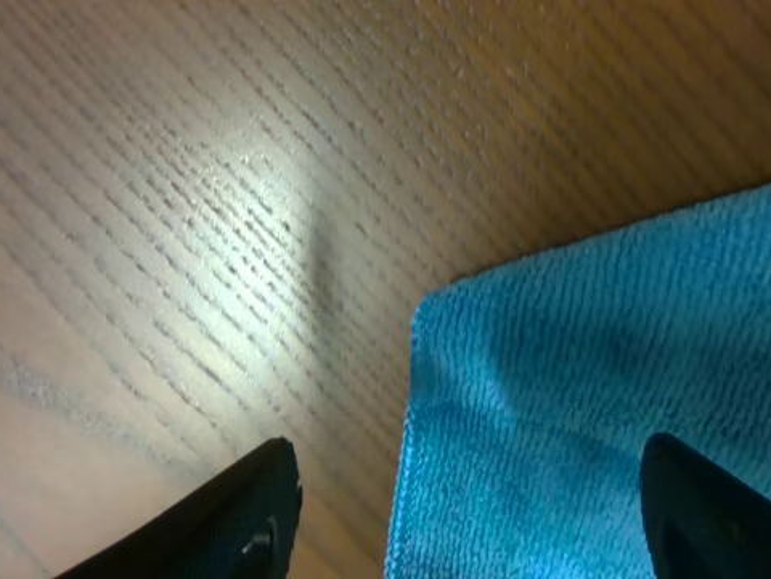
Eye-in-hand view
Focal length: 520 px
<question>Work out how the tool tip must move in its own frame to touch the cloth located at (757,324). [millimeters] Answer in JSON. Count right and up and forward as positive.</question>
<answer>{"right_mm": 61, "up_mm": 20, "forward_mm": 23}</answer>
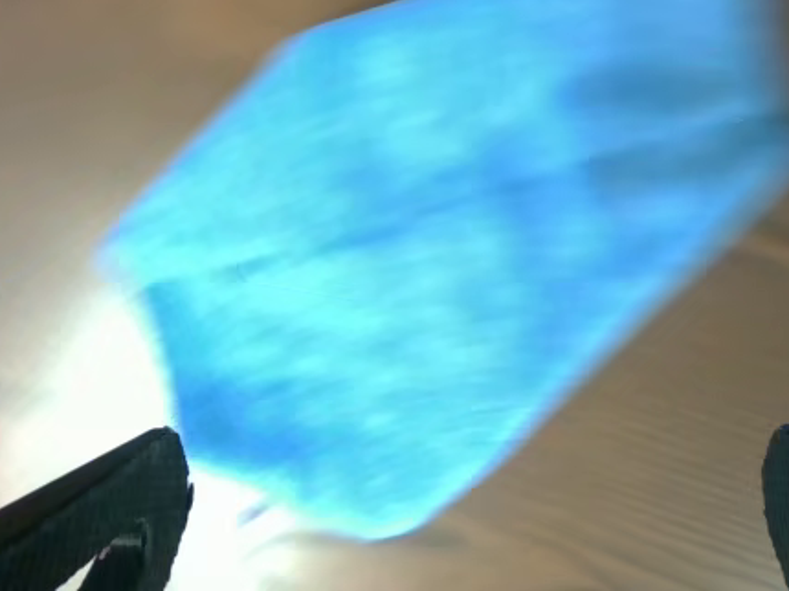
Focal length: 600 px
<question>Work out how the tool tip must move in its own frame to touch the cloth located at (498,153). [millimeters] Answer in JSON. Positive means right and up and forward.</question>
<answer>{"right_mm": 13, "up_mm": 3, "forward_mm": 192}</answer>
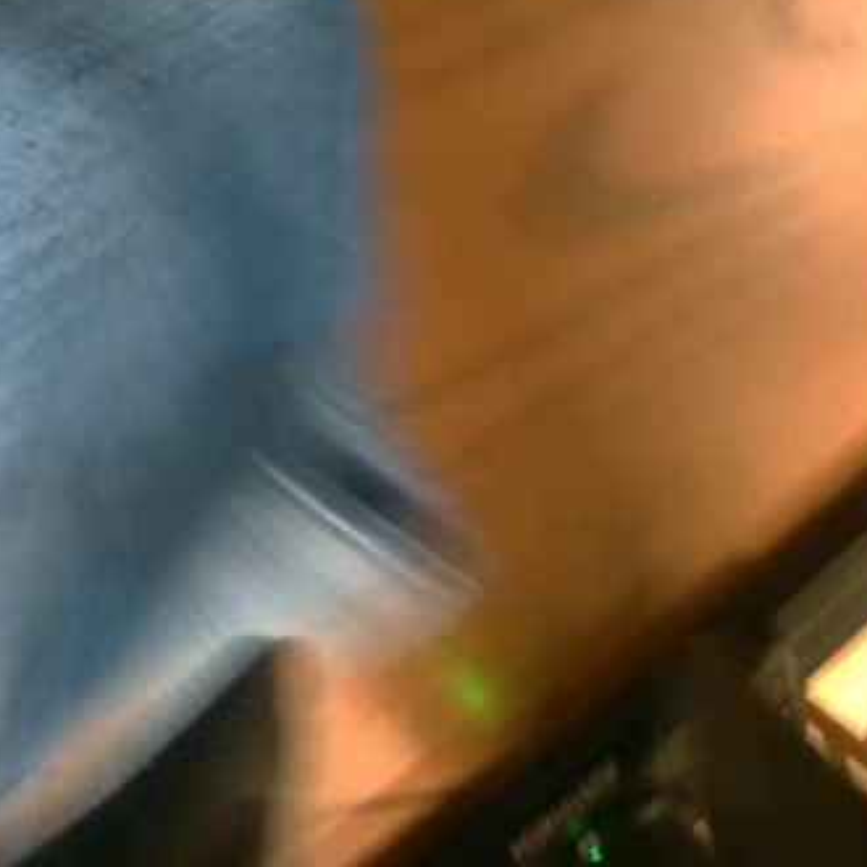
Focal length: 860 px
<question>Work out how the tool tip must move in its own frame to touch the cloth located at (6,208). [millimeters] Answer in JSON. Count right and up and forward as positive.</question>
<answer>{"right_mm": -82, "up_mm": 39, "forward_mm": 74}</answer>
